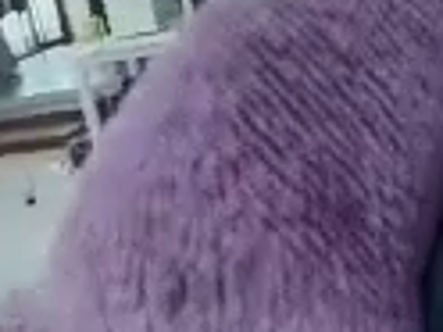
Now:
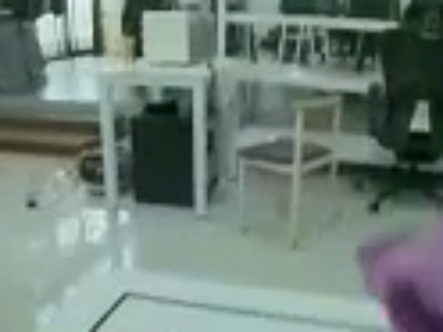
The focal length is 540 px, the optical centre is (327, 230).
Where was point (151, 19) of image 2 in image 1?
out of view
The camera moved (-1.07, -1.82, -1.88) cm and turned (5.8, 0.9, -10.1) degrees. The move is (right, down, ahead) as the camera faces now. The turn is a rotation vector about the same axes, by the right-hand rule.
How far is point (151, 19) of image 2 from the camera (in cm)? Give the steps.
Match in image 1: out of view, so can't triangulate
Estimated depth ≈ 278.3 cm
